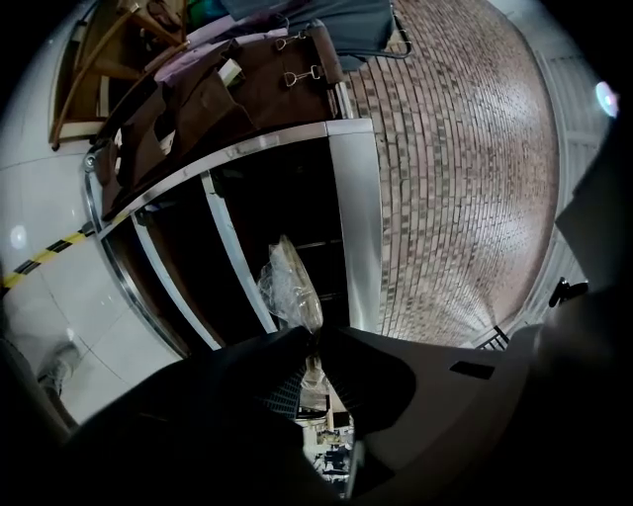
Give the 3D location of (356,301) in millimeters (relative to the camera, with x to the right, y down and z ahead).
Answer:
(102, 122, 339)

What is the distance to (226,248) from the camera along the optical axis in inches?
11.39

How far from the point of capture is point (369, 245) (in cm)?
27.9

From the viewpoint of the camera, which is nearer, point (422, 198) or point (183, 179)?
point (183, 179)

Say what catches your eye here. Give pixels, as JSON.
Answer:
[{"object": "wrapped slipper", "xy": [289, 282]}]

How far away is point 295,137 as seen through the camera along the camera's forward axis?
0.651ft

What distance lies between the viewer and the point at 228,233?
0.939ft

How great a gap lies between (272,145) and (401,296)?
122.4cm

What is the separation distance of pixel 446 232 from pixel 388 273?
496 millimetres

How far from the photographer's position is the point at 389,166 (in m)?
0.657

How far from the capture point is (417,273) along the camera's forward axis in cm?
93.6

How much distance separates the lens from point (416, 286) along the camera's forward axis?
3.237 ft

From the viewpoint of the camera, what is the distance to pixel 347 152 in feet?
0.691

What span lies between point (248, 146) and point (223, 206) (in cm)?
13.2

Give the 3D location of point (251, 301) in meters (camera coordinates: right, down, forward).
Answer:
(-0.162, 0.133, 0.361)

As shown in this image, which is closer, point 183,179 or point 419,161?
point 183,179

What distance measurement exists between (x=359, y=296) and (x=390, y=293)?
0.836 meters

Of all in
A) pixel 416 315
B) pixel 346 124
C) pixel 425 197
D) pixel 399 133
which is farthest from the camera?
pixel 416 315
